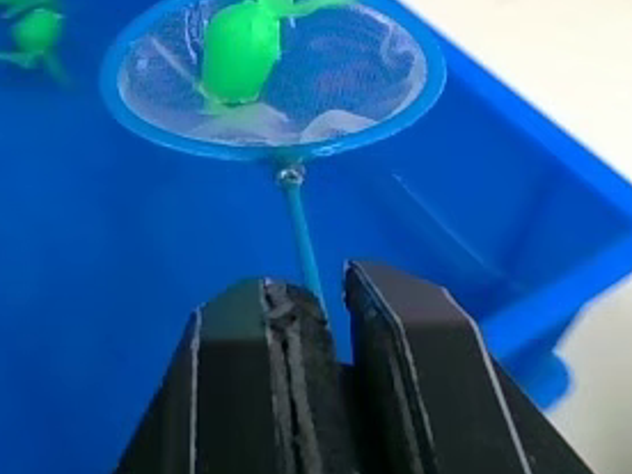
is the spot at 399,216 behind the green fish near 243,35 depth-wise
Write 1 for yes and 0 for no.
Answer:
1
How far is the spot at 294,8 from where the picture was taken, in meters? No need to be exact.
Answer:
0.21 meters
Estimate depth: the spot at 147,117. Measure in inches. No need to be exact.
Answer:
7 inches
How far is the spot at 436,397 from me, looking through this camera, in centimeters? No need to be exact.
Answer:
7 centimeters
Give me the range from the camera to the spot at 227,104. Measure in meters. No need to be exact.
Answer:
0.20 meters
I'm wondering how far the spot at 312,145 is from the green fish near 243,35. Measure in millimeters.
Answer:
31 millimeters
